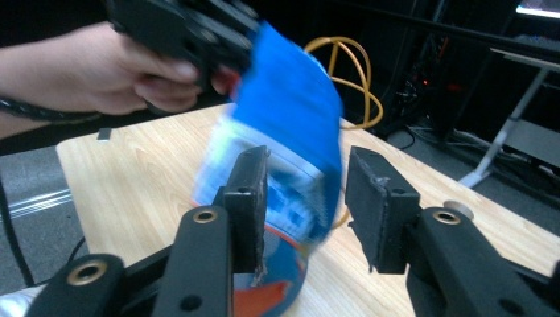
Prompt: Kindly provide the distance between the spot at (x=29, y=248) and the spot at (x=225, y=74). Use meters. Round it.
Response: 1.26 m

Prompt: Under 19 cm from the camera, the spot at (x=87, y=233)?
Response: nope

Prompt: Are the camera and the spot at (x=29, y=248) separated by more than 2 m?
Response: nope

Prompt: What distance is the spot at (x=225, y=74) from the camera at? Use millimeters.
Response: 183 mm

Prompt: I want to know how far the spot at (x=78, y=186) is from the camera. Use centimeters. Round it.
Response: 45 cm

